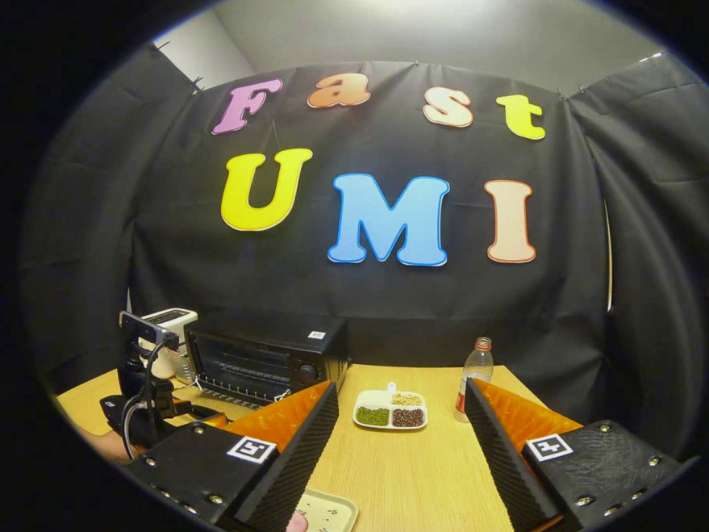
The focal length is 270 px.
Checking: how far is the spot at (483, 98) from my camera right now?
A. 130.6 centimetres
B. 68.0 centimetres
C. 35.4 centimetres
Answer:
B. 68.0 centimetres
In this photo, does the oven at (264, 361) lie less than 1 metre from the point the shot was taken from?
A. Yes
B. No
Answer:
A. Yes
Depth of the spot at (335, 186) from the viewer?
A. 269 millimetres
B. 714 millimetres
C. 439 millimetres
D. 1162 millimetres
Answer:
B. 714 millimetres
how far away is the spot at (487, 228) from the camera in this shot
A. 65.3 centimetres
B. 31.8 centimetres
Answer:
A. 65.3 centimetres
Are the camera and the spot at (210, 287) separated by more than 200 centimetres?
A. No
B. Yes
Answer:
A. No
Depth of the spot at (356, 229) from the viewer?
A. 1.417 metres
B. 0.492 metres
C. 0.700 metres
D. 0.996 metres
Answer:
C. 0.700 metres
